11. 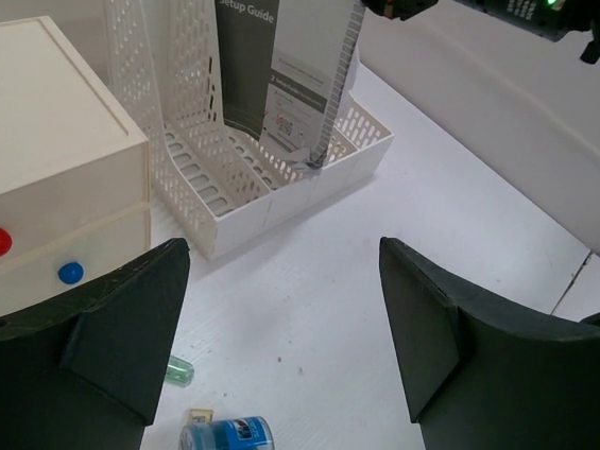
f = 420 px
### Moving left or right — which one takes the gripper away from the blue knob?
Right

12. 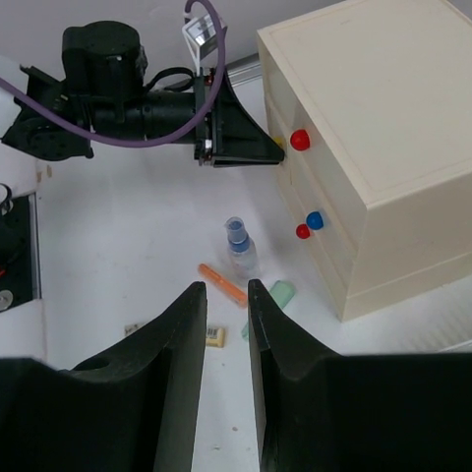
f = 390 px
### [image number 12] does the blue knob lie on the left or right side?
Right

